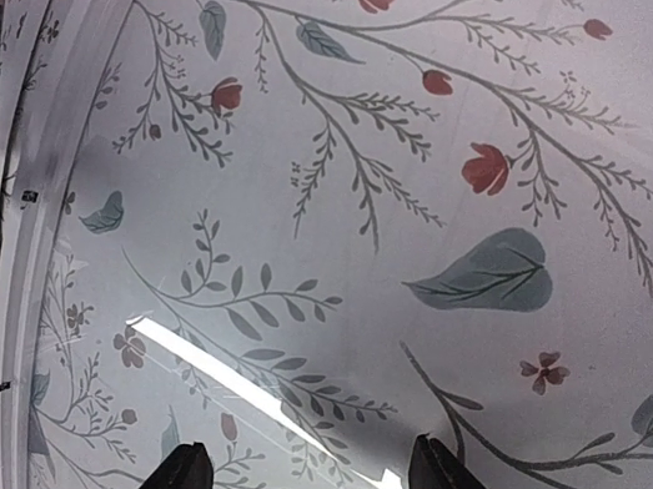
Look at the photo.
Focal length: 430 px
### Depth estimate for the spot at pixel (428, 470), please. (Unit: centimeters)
8.4 centimeters

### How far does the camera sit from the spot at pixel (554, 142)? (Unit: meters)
0.087 meters

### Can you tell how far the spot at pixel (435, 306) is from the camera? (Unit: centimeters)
9.9 centimeters

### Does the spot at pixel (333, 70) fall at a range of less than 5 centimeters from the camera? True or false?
false

